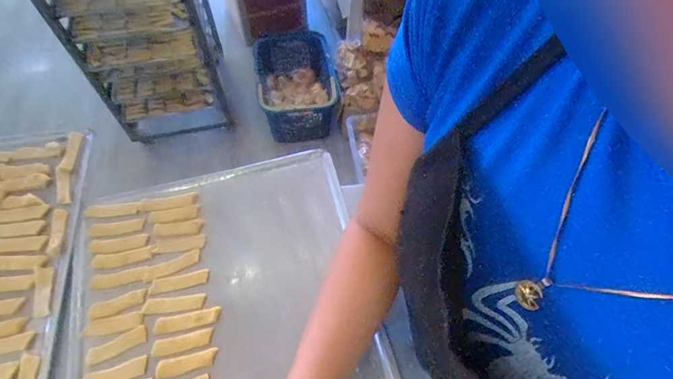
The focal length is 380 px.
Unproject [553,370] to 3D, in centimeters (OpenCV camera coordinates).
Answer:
(9.6, 8.0, 16.9)

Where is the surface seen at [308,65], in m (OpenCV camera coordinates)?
(-0.123, -0.543, 1.680)

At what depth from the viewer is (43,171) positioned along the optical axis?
1.630 feet

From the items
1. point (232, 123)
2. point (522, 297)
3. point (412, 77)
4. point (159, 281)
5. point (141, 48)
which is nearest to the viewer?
point (522, 297)

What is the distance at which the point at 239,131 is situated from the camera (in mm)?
1637

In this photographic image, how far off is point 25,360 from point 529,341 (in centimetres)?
46.8

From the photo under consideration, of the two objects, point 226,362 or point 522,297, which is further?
point 226,362

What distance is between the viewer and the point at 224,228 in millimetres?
484

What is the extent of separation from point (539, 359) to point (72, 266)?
48.0cm

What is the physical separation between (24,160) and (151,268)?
0.806 ft

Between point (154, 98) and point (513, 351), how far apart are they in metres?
1.362

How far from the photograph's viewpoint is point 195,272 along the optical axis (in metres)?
0.449

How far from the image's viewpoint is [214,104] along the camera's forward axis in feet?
4.724

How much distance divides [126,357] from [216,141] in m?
1.319

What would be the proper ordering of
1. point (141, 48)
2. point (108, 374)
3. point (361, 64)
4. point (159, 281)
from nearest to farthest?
point (108, 374) → point (159, 281) → point (141, 48) → point (361, 64)

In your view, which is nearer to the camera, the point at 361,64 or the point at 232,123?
the point at 361,64

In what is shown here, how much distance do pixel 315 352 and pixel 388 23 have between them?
1.316m

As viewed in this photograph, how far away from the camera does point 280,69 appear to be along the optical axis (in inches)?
64.62

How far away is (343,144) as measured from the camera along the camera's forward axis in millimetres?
1598

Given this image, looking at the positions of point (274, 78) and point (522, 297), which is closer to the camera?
point (522, 297)

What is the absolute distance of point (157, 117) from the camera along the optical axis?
134.8cm

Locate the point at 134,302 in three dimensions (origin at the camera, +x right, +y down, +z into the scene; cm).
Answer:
(-22.6, 12.6, 42.7)

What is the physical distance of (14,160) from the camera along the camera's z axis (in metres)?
0.508
